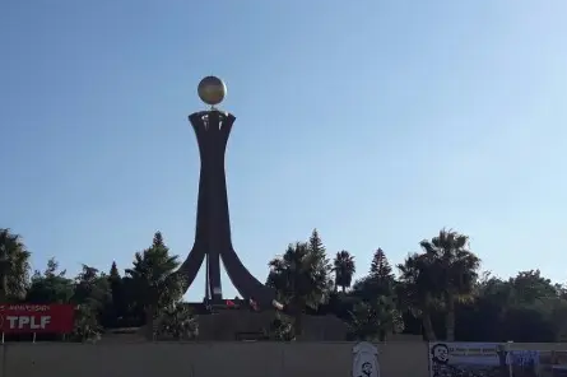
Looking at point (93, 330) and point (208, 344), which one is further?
point (93, 330)

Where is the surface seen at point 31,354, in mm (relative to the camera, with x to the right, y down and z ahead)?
(-12233, 8066, 41169)

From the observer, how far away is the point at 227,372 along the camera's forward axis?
140 ft

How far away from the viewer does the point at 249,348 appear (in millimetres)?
43022

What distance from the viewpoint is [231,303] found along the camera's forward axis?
75421 mm

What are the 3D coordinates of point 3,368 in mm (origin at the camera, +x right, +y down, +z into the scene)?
(-13539, 8713, 40908)

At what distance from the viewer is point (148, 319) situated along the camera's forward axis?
181 feet

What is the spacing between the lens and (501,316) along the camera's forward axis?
251 ft

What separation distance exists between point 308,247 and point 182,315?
10267 millimetres

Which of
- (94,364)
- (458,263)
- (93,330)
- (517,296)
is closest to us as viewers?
(94,364)

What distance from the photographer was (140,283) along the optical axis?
53664mm

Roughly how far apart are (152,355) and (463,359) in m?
16.1

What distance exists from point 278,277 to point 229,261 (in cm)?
1911

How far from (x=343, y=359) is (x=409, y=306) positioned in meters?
13.2

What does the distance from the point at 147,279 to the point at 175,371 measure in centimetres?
1247

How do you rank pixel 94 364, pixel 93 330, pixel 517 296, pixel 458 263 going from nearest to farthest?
pixel 94 364 < pixel 458 263 < pixel 93 330 < pixel 517 296

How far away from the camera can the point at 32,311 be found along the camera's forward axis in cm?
4276

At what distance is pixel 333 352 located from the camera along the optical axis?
43.6m

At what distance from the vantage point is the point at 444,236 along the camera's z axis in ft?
180

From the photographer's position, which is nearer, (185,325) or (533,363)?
(533,363)

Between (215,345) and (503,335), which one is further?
(503,335)

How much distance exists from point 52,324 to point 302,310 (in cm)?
2012

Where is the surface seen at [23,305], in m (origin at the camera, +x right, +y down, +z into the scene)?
(-13.17, 5.91, 43.05)
